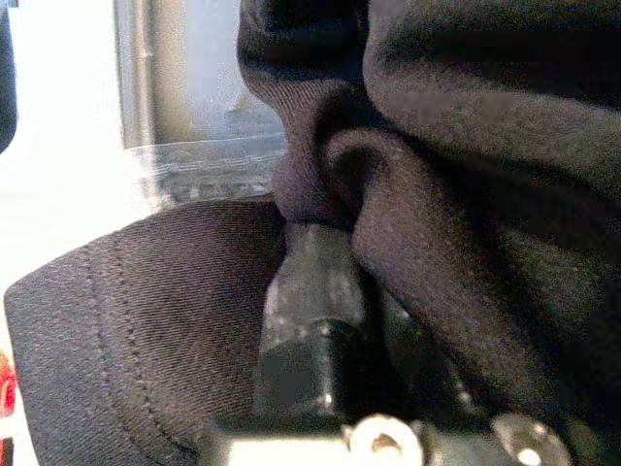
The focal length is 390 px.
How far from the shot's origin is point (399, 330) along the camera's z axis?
5.8 cm

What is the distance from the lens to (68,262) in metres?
0.07

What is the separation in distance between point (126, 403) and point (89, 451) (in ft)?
0.03

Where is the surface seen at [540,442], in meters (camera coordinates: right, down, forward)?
(0.031, 0.029, 0.052)

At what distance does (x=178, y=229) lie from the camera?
7.4 centimetres

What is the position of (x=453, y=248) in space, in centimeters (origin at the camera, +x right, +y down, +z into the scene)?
(1.9, 0.3, 5.2)

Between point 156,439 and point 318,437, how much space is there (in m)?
0.03

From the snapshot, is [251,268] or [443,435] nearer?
[443,435]

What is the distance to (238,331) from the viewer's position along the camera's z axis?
0.229 feet

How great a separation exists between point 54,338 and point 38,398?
10mm

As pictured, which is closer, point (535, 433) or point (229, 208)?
point (535, 433)

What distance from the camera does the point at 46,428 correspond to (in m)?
0.07

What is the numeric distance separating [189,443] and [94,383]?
20 millimetres

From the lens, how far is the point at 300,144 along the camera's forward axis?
0.06 metres

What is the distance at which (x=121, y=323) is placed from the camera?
0.222 feet

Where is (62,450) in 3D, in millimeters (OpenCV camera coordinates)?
(-42, 37, 65)

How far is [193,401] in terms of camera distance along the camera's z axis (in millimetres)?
65

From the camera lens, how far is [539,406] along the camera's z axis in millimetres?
52

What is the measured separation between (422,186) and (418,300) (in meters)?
0.01

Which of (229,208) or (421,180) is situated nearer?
(421,180)

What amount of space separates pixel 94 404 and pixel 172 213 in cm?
3.6
